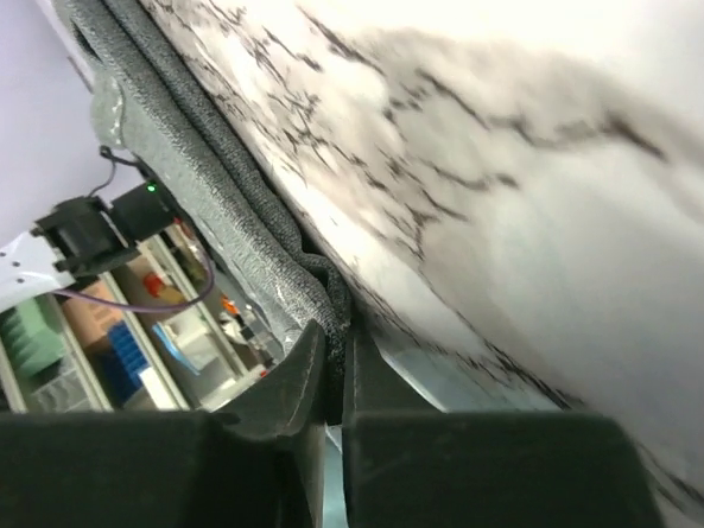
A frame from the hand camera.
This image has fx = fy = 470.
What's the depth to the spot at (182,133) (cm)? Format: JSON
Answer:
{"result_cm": 14.7}
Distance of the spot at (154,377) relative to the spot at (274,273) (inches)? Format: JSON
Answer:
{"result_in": 95.7}
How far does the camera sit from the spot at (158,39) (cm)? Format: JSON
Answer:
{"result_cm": 14.0}
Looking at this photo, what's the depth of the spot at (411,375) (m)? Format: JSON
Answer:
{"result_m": 0.138}
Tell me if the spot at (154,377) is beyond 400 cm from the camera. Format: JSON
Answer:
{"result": false}
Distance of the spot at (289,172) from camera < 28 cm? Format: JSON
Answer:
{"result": true}
